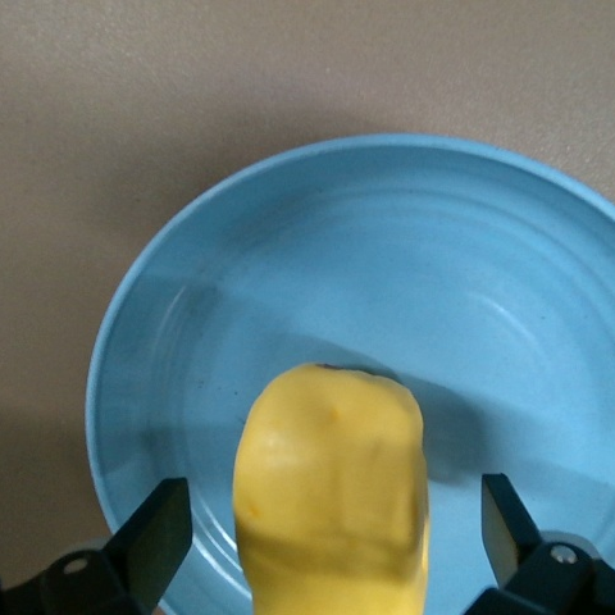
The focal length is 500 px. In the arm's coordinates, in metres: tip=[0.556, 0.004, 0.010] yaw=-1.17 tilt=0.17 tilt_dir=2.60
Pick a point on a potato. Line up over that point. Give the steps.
Potato: pixel (333, 488)
Spot straight below the gripper: (337, 489)
Error right in the image ≈ 0.006 m
Error up in the image ≈ 0.019 m
Image right, in the arm's axes = (cos(yaw), sin(yaw)) = (cos(-1.17), sin(-1.17)) = (0.390, -0.921)
Image up, in the arm's axes = (-sin(yaw), cos(yaw)) = (0.921, 0.390)
Move = error right × image right + error up × image up = 0.006 × (0.390, -0.921) + 0.019 × (0.921, 0.390) = (0.020, 0.002) m
Target = tip + move = (0.556, 0.004) + (0.020, 0.002) = (0.576, 0.006) m
Distance to move = √(0.020² + 0.002²) = 0.02010 m
Lined up before moving (within 0.02 m)? 0.02010 ≥ 0.02, so no
